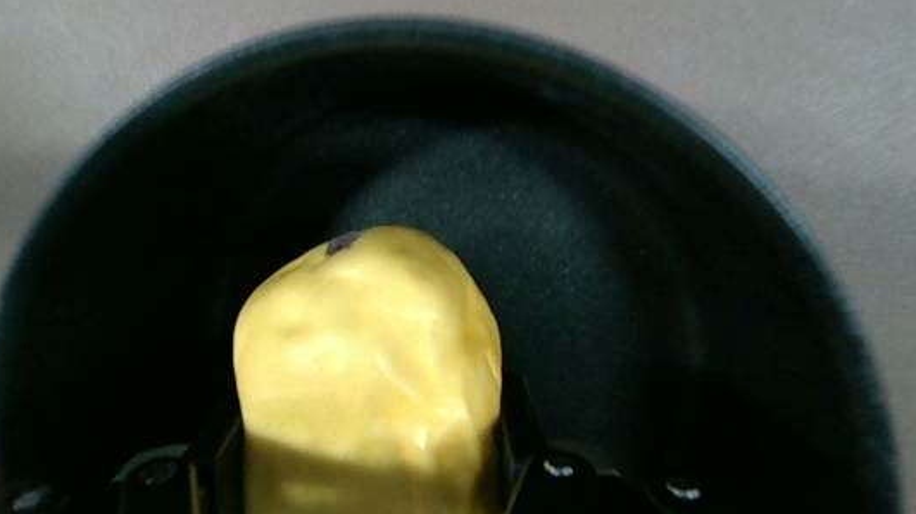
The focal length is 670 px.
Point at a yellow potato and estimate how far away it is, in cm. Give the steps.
Location: (368, 383)
Edge pixels: (238, 400), (501, 400)
Apparent size = 501 - 238 = 263 px
Physical size ≈ 5.2 cm
Distance = focal length × physical size / apparent size = 670 × 5.2 / 263 = 13.2 cm
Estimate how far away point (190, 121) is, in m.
0.137
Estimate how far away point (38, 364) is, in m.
0.142
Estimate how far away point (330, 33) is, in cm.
12.1
